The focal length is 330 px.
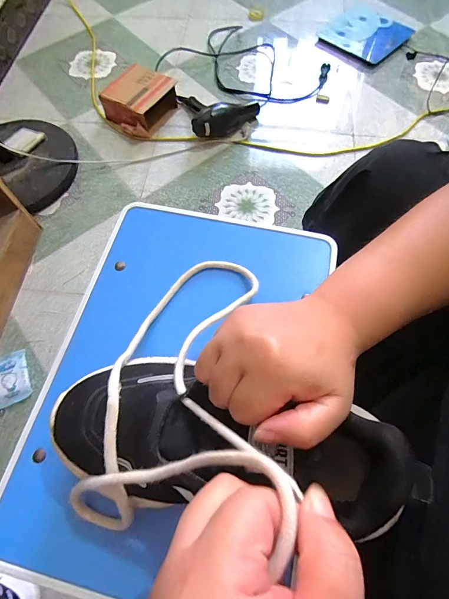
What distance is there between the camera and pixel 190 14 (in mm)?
1340

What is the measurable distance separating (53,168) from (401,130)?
3.481ft

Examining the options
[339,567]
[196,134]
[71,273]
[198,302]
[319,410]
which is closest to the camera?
[339,567]

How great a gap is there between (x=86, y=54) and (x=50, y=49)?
166 mm

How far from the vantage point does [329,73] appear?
1180 mm

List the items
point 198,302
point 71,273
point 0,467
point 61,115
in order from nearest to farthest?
point 198,302 → point 0,467 → point 71,273 → point 61,115

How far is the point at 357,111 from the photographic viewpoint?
41.73 inches

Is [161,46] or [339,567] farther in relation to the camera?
[161,46]

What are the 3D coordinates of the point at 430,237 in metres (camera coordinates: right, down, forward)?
(0.148, -0.045, 0.240)

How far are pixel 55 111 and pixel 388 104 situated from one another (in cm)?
111.1

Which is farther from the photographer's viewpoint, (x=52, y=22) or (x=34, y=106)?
(x=52, y=22)

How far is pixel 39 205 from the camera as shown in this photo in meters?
0.94

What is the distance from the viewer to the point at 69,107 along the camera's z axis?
1143mm

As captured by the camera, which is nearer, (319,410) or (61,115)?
(319,410)

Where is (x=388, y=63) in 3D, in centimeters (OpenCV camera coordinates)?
(57.4, -82.5, 117.1)

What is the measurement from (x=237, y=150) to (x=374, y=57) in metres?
0.66

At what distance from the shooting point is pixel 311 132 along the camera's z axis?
1078 mm

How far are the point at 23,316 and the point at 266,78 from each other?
3.699 ft

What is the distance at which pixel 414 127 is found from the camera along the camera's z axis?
3.434 ft

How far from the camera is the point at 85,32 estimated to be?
1322 mm

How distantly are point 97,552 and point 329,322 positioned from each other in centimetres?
23.7

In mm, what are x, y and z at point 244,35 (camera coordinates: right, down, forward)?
(76, -1011, 1283)

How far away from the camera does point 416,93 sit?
1121 millimetres
